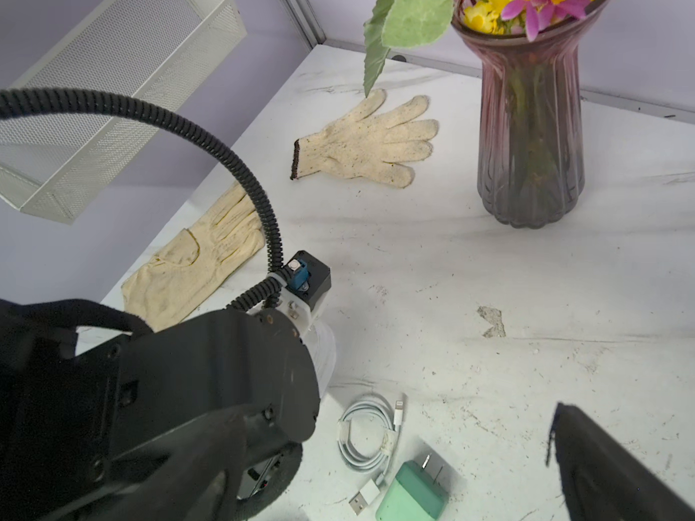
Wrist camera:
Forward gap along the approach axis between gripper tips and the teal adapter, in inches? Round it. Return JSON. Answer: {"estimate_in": 3}
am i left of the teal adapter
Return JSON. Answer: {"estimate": true}
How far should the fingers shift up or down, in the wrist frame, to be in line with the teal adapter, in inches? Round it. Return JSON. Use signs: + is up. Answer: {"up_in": -8}
